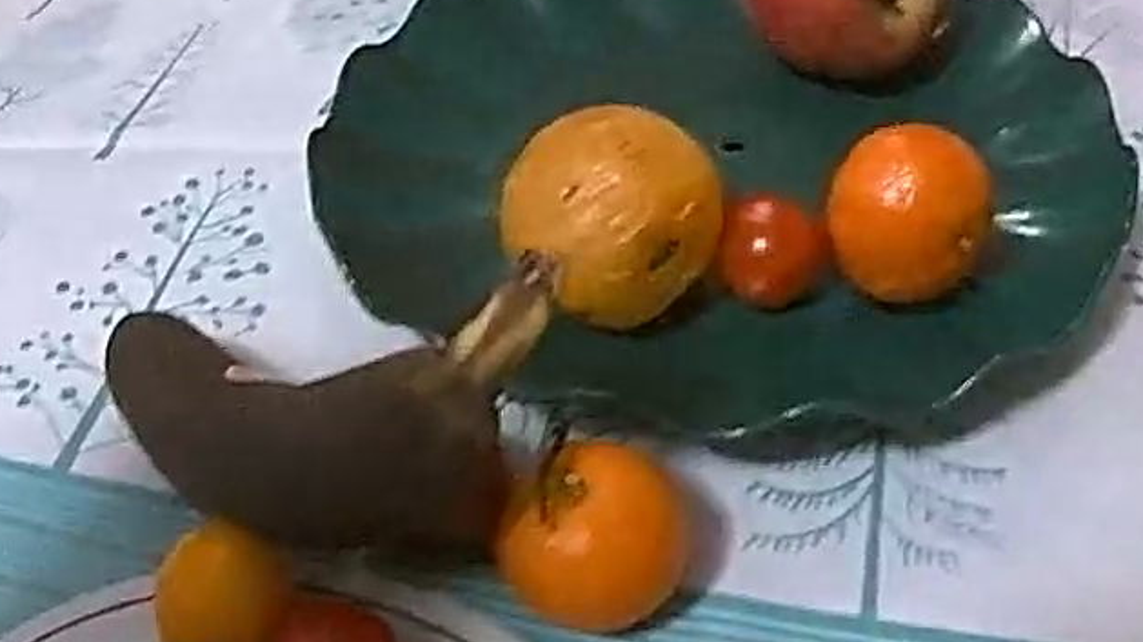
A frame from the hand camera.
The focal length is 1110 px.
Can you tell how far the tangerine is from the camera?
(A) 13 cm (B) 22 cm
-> (B) 22 cm
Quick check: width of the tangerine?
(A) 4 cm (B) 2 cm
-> (A) 4 cm
